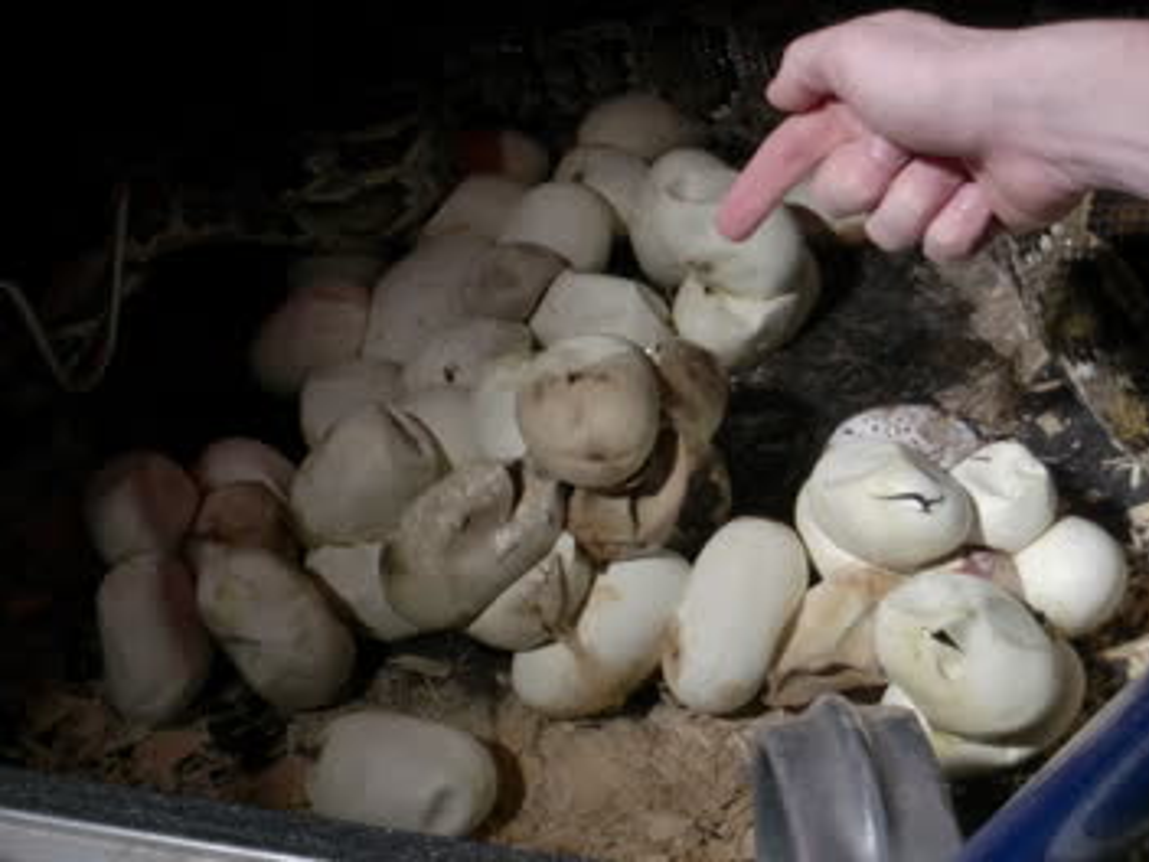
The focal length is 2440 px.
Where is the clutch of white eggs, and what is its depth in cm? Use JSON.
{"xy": [585, 497], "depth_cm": 99.3}
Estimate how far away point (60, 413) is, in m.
1.098
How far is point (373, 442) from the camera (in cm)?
101.4
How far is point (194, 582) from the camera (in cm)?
102.6
